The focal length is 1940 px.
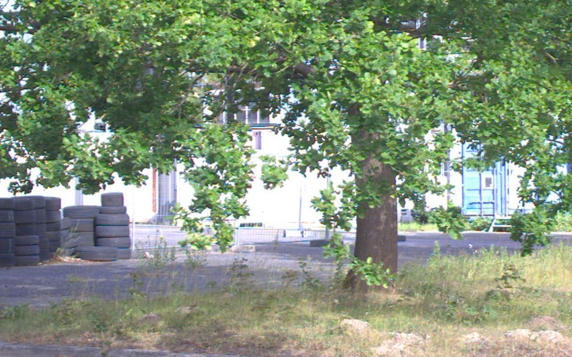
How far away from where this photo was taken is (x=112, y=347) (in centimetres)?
1698

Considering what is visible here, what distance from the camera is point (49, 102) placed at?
55.1 feet

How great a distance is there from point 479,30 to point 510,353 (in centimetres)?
262

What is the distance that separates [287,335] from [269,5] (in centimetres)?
353

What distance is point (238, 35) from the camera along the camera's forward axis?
13.3 meters

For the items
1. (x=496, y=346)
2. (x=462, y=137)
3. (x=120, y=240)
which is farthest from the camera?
(x=120, y=240)

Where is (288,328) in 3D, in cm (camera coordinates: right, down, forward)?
(2, 131, 1700)

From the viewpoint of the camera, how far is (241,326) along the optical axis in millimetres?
17119

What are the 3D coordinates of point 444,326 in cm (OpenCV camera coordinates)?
(136, 126, 1652)

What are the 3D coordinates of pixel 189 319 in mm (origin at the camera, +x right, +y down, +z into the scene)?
(-866, 1267, 17509)

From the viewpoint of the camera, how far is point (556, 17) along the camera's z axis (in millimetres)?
17705

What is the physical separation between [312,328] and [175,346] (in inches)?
47.2

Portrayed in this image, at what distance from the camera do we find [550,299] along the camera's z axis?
2028cm

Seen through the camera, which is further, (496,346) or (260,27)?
(496,346)

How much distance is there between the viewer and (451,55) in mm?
15506

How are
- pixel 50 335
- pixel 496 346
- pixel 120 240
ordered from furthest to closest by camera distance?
pixel 120 240
pixel 50 335
pixel 496 346

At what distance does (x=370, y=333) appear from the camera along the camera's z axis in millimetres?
16273

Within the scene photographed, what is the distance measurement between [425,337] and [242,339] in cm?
160

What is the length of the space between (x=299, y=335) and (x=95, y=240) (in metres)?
18.4

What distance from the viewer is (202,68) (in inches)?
561

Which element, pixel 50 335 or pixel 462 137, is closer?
pixel 462 137

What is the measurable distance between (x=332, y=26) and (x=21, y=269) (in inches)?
625
